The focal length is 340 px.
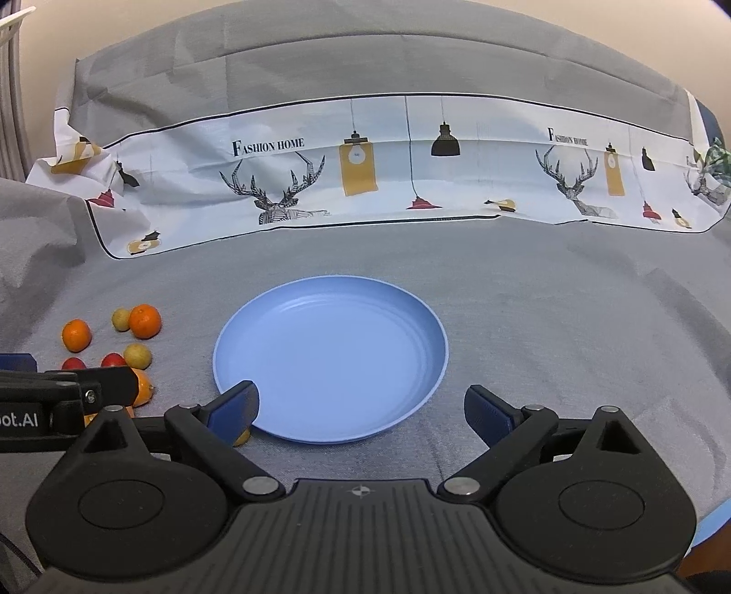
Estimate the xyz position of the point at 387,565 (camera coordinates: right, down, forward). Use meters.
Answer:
(0.004, 0.038, 0.039)

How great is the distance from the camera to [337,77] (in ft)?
1.65

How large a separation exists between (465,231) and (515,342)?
22.9 centimetres

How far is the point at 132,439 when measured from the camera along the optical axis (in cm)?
6.3

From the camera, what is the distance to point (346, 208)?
55.5 centimetres

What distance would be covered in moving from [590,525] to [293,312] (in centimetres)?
32.6

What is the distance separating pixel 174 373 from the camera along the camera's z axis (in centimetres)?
28.1

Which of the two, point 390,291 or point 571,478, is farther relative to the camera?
point 390,291

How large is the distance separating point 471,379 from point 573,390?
0.10m

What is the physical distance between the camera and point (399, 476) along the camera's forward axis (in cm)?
20.3

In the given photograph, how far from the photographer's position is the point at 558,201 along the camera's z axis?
0.59 m

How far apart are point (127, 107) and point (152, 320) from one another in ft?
1.52

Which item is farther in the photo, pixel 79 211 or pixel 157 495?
pixel 79 211

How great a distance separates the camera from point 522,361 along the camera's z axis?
282mm

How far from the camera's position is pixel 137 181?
0.49 meters

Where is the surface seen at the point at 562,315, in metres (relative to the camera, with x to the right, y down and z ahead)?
(0.218, 0.011, 0.329)

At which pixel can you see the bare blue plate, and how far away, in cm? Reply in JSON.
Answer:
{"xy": [388, 320], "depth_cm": 33.2}
